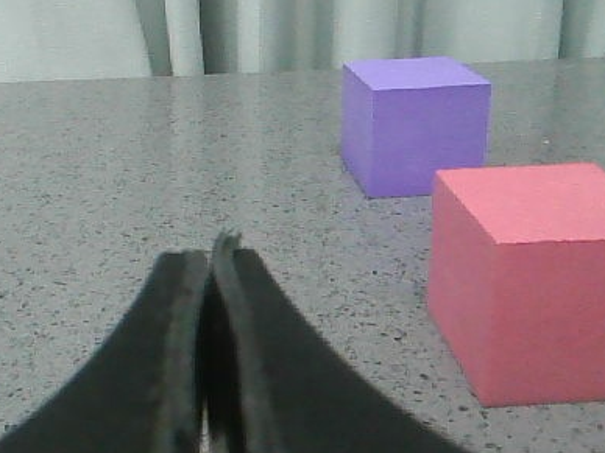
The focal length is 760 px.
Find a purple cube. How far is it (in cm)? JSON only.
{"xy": [417, 111], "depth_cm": 38.5}
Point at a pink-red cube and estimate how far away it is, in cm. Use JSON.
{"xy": [559, 271], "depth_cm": 23.1}
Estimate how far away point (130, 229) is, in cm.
37.4
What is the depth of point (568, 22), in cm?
67.1
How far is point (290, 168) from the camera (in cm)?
44.1
